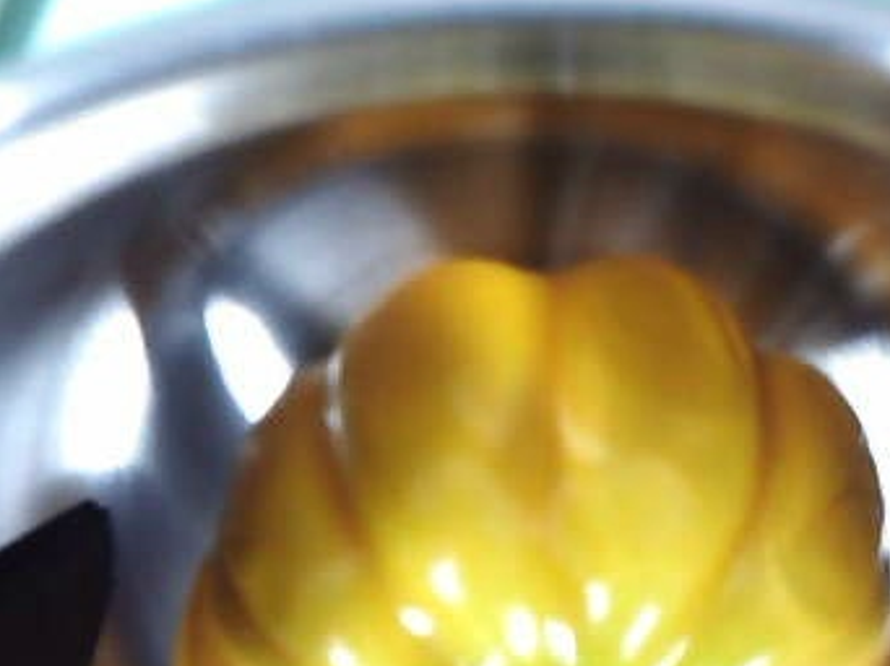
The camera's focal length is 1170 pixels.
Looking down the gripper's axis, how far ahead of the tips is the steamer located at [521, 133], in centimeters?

5.5 cm

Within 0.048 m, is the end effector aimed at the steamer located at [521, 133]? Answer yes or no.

Yes

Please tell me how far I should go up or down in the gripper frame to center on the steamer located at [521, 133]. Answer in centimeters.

2.9 cm up

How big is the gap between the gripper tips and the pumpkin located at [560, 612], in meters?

0.025 m

